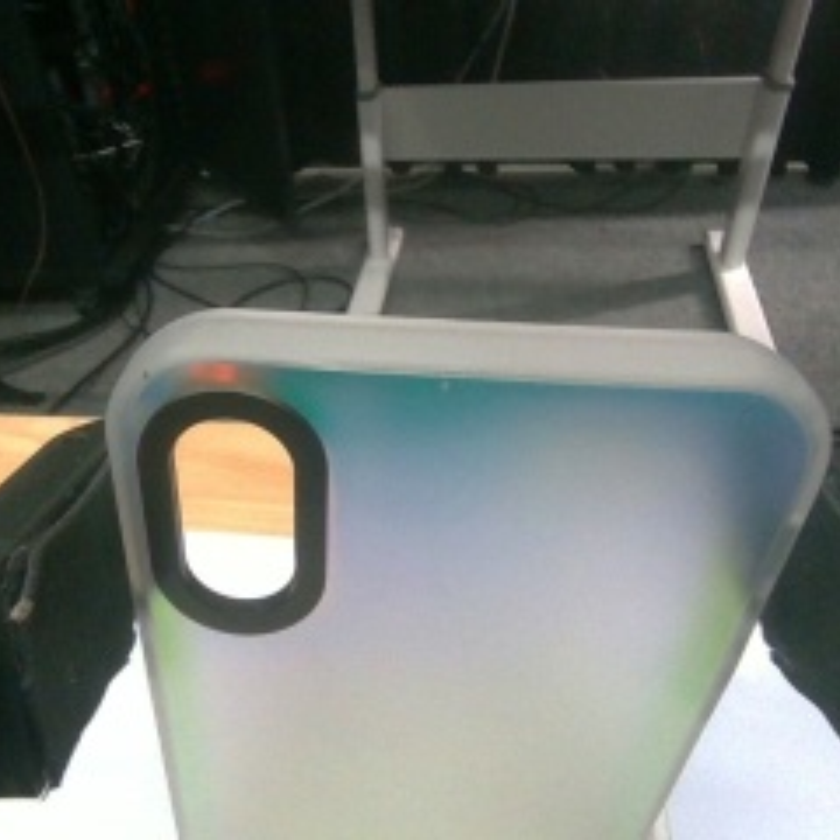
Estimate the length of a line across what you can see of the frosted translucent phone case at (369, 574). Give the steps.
Physical size ≈ 6.4 cm
Endpoints: (131, 574), (775, 574)
Size in the image = 775 - 131 = 644 px
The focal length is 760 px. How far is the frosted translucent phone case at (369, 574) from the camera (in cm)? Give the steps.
Distance from the camera = focal length · physical size / size in the image = 760 · 6.4 / 644 = 7.6 cm
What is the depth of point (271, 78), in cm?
146.7
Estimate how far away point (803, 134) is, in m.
1.86
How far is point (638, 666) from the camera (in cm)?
8.1
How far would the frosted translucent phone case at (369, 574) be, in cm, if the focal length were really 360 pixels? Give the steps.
Distance from the camera = focal length · physical size / size in the image = 360 · 6.4 / 644 = 3.6 cm
